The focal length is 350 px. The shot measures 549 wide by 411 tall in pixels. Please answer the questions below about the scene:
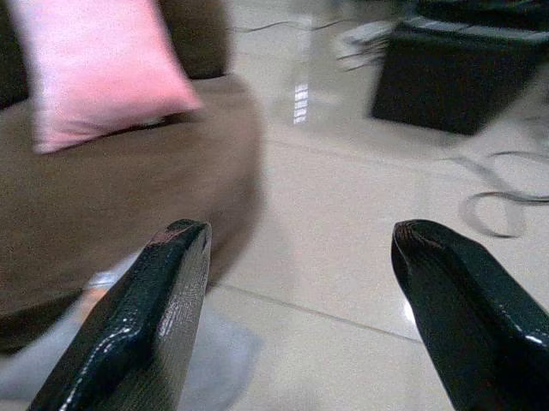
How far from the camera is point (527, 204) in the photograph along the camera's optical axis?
3.269ft

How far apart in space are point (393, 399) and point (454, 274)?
0.79 m

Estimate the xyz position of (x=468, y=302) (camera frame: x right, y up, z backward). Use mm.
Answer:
(37, -19, -67)

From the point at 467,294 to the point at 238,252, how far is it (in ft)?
2.84

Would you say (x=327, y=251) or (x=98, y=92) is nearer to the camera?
(x=98, y=92)

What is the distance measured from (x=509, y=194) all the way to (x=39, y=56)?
1.19 meters

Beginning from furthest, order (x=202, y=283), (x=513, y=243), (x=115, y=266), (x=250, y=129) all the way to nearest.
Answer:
(x=513, y=243) → (x=250, y=129) → (x=115, y=266) → (x=202, y=283)

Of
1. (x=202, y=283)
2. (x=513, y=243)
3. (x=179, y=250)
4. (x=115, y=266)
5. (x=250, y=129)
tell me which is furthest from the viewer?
(x=513, y=243)

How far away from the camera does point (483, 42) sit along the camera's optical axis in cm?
96.2

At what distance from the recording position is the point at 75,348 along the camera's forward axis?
0.189ft

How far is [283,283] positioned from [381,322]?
24.8cm

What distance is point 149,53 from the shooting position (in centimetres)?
60.6

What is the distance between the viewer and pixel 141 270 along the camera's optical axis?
6.9 centimetres

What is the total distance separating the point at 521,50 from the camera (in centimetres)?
94.1

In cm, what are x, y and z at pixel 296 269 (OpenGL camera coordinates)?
(5.8, -17.5, -90.5)

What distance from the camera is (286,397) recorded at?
726 mm

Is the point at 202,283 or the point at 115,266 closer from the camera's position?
the point at 202,283

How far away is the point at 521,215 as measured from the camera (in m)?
0.97

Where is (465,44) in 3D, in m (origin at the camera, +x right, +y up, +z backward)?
(0.536, 0.439, -0.976)

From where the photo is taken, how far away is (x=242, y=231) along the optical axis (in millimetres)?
860

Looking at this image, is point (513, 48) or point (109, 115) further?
point (513, 48)

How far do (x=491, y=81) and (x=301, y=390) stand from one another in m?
0.99

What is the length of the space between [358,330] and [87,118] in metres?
0.71
